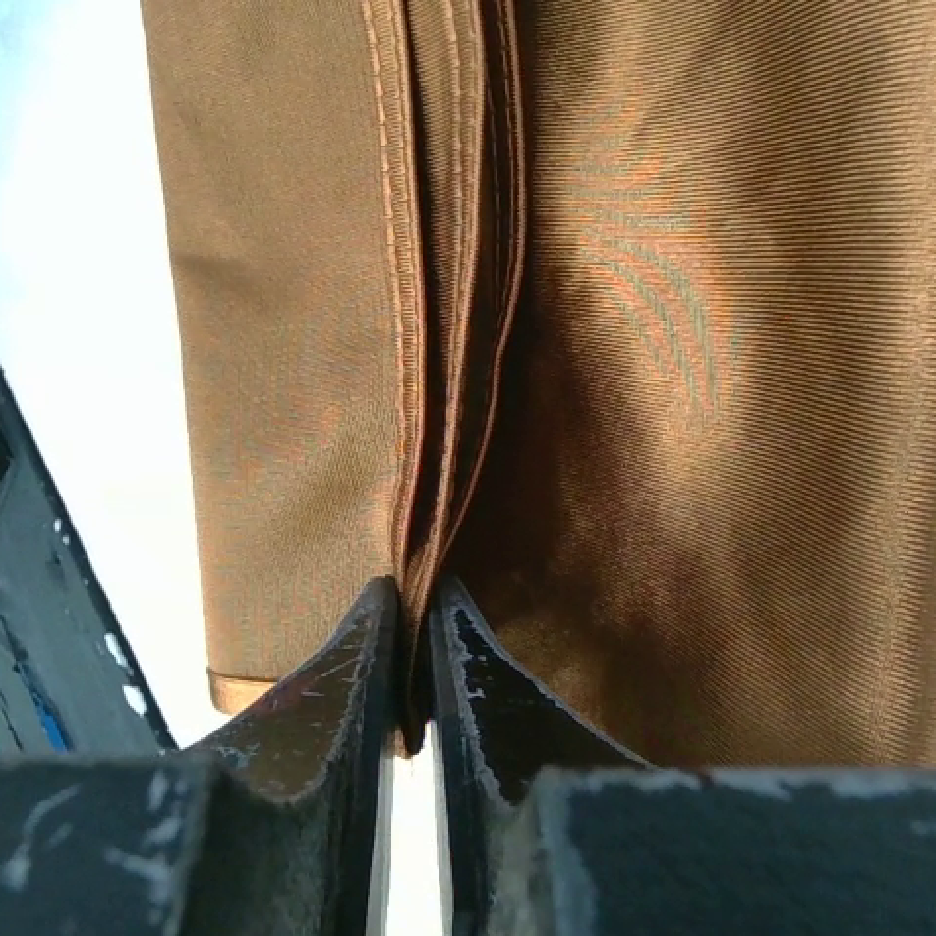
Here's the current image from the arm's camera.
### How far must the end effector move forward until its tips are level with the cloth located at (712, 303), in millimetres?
13 millimetres from the fingertips.

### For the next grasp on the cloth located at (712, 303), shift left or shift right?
The answer is right.

